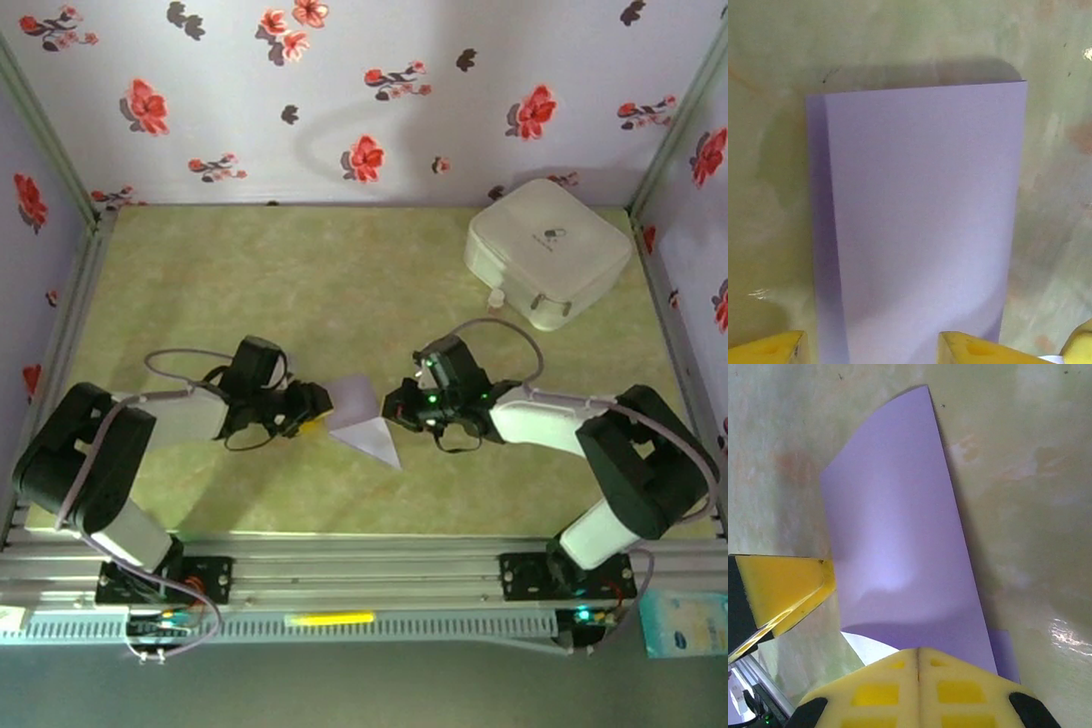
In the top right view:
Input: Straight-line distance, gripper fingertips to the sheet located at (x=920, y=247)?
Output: 0.032 meters
